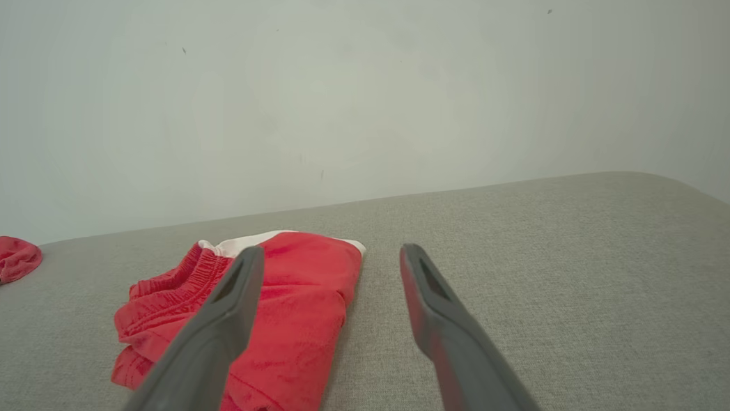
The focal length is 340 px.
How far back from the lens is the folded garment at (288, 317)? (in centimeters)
20.9cm.
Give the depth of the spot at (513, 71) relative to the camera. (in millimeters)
568mm.
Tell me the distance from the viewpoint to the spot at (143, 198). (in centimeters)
68.3cm.
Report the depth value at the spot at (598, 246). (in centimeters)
30.3cm.
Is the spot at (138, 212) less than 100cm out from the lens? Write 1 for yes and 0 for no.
1
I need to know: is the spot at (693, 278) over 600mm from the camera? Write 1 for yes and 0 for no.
0
